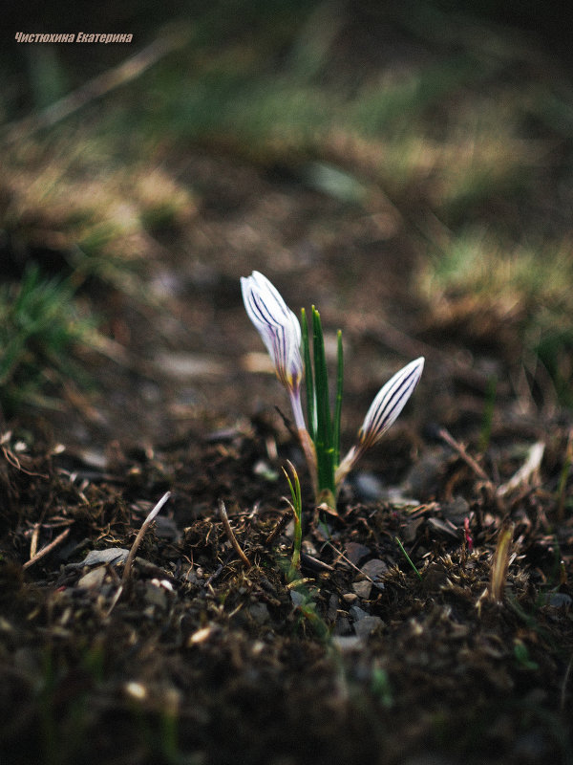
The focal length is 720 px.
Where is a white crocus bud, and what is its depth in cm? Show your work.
Pixel: (277, 334)
Edges: (254, 271), (304, 429)
Size in the image = √((304 - 254)² + (429 - 271)²) = 166 px
Real size ≈ 5.3 cm
Depth = focal length × real size / size in the image = 720 × 5.3 / 166 = 23.0 cm
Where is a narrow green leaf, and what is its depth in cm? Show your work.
Pixel: (322, 409)
Edges: (312, 306), (328, 488)
Size in the image = √((328 - 312)² + (488 - 306)²) = 183 px
Real size ≈ 6.0 cm
Depth = focal length × real size / size in the image = 720 × 6.0 / 183 = 23.6 cm
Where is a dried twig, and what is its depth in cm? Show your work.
Pixel: (140, 537)
Edges: (120, 589), (165, 491)
Size in the image = √((165 - 120)² + (589 - 491)²) = 108 px
Real size ≈ 3.2 cm
Depth = focal length × real size / size in the image = 720 × 3.2 / 108 = 21.3 cm
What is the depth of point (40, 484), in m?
0.26
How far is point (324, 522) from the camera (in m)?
0.25
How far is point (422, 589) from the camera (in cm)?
22.5
